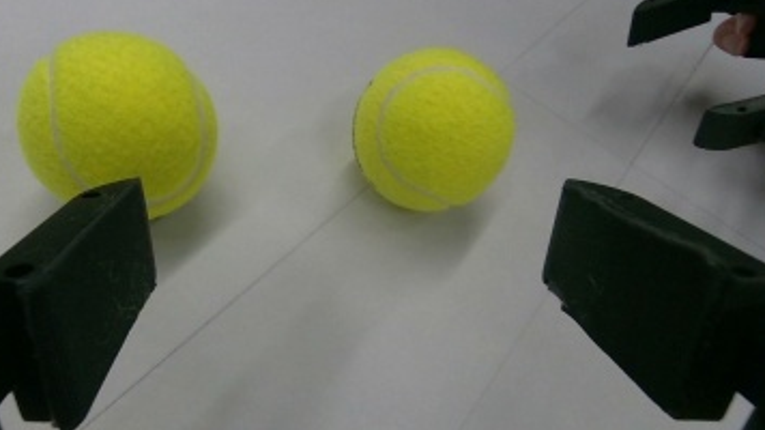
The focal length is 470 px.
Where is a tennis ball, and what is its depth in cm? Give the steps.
Pixel: (432, 134)
Opposite edges: (432, 48), (432, 209)
Size in pixels = 209 - 48 = 161 px
True size ≈ 6.3 cm
Depth = focal length × true size / size in pixels = 470 × 6.3 / 161 = 18.4 cm
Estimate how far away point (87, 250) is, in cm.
7.4
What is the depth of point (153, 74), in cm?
14.7
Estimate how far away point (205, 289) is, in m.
0.18
